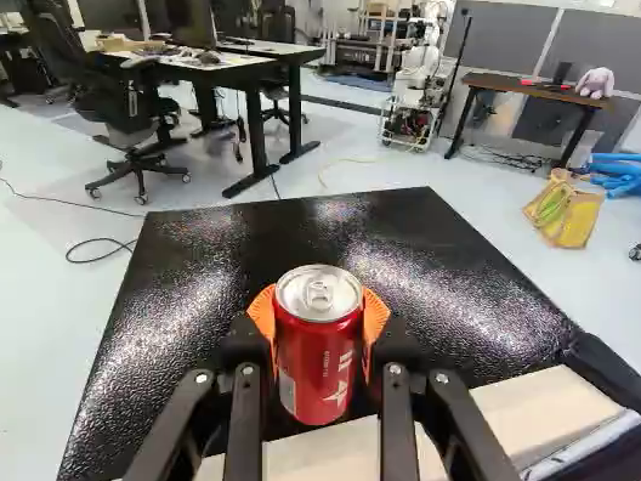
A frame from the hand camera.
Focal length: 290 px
object width the yellow bag @ 563,210 (millimetres): 389
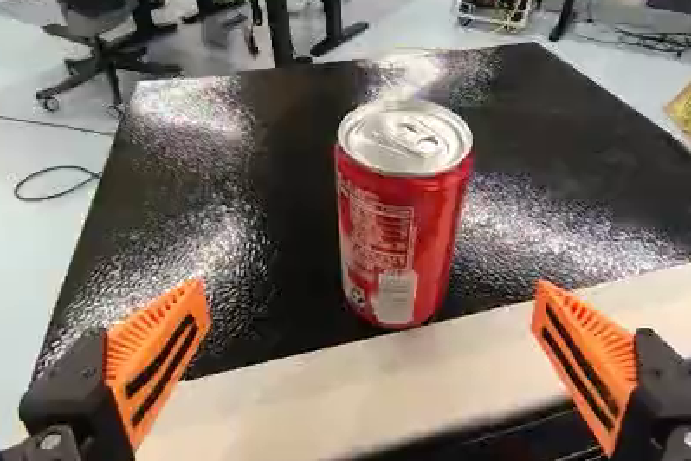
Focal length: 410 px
object width the red can @ 404,151 (millimetres): 53
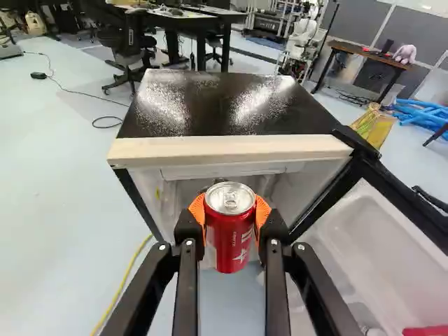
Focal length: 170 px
object width the silver lid @ 231,199 (millimetres): 53
